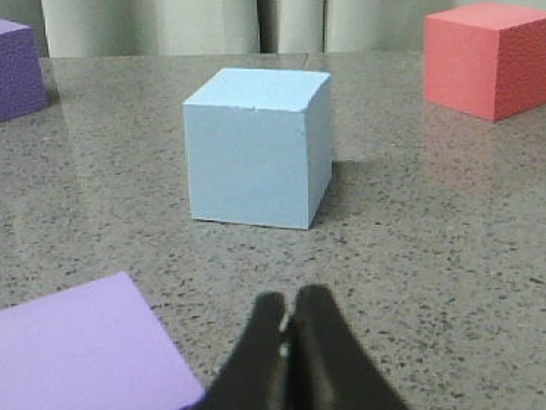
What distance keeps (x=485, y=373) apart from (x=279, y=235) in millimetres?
124

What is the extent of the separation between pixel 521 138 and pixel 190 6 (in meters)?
0.334

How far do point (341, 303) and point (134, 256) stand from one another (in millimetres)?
102

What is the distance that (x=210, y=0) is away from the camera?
2.050 ft

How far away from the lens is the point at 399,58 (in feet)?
1.945

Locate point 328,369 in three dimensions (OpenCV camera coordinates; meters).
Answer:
(0.007, 0.020, 0.089)

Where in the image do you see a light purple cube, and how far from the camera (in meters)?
[33, 388], 0.166 meters

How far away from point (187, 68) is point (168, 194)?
0.238 meters

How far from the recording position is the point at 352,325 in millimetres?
279

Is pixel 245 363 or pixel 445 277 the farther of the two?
pixel 445 277

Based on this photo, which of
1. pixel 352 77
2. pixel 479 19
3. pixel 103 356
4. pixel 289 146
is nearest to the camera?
pixel 103 356

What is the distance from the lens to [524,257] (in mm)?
312

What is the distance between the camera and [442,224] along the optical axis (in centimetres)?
34.3

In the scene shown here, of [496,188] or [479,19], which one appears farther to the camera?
[479,19]

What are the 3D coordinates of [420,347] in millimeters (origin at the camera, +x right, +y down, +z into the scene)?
(53, 51, 265)

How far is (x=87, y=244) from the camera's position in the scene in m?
0.348

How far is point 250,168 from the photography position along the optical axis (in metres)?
0.340

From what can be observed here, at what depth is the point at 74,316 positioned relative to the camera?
0.190 metres
